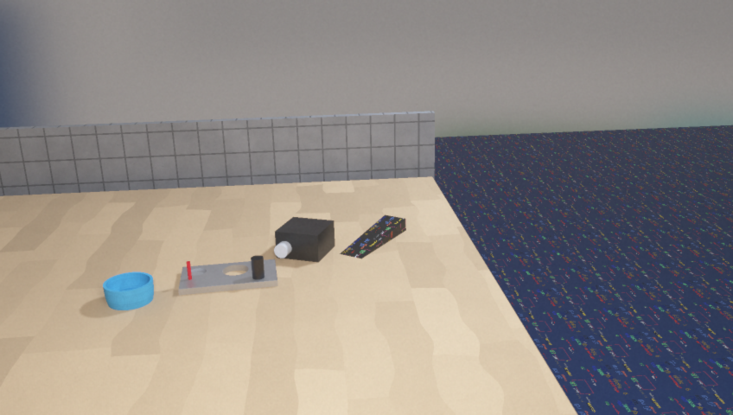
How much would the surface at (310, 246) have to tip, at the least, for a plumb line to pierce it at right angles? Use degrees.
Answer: 90°.
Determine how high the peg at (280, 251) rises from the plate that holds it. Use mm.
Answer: 16 millimeters.
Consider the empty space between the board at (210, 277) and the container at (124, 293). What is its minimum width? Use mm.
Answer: 32 millimeters.
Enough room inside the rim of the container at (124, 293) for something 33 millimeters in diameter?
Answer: Yes.
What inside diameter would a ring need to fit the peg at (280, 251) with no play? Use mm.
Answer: 21 millimeters.
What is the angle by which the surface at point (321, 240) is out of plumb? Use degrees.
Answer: 0°.
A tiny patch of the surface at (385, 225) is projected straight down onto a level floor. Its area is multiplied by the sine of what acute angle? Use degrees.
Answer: 81°.
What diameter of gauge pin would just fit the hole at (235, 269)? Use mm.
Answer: 38 millimeters.
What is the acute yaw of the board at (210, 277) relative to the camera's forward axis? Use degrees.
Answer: 81°.
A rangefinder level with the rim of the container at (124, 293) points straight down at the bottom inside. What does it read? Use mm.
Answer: 21 millimeters.
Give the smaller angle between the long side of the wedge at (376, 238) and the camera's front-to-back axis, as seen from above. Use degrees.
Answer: 32°.
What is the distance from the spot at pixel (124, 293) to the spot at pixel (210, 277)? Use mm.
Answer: 126 millimeters.
